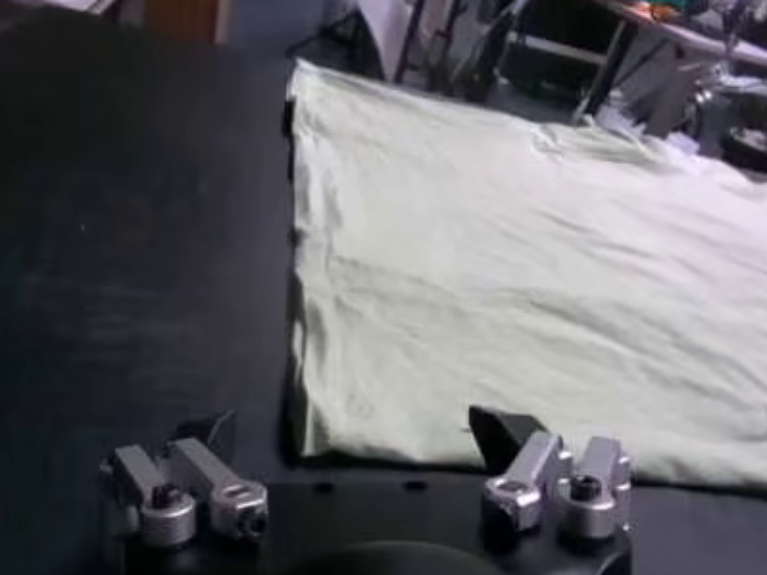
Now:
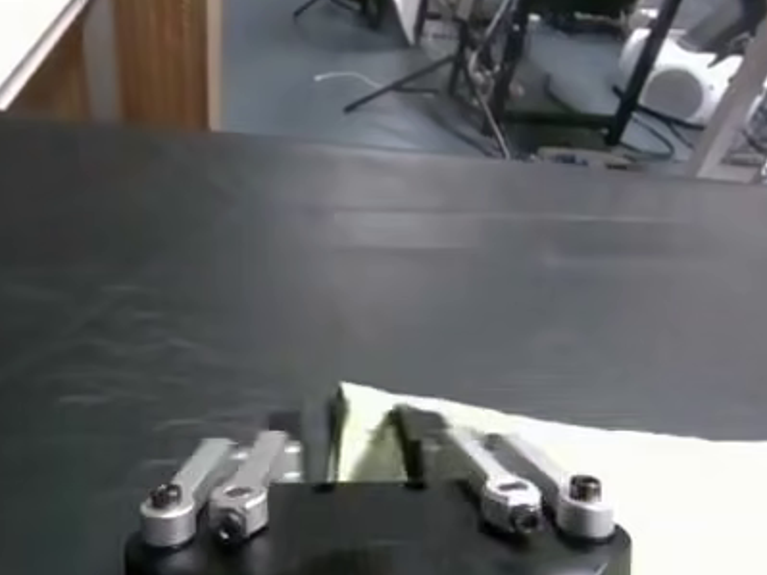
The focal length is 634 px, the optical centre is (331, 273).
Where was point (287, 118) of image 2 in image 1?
hidden
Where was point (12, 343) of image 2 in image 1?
[114, 95]
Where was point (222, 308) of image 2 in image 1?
[220, 105]
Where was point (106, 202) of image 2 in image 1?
[159, 59]
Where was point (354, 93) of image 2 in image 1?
hidden
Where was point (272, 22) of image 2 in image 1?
[267, 54]
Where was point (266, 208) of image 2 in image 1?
[248, 77]
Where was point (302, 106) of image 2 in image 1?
hidden
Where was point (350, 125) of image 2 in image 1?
hidden
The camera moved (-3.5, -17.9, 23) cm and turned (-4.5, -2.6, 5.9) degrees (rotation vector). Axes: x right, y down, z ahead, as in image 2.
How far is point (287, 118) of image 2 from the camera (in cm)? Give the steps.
Match in image 1: hidden, so can't triangulate
Estimated depth: about 218.6 cm
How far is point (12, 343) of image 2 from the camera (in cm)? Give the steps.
Match in image 1: (114, 95)
Lens distortion: small
Corrected for the turn = (114, 95) rotated by (4.5, 2.6, -5.9) degrees = (121, 65)
Parallax in y = 65 - 343 = -278 px
Pixels from centre = 65 - 273 = -208 px
Depth = (focal length * move down - pixels from centre * move ahead) / parallax = (634 * (-17.9) - (-208) * 23) / (-278) = (-11348.6 - (-4784)) / (-278) = -6564.6 / (-278) = 23.6 cm
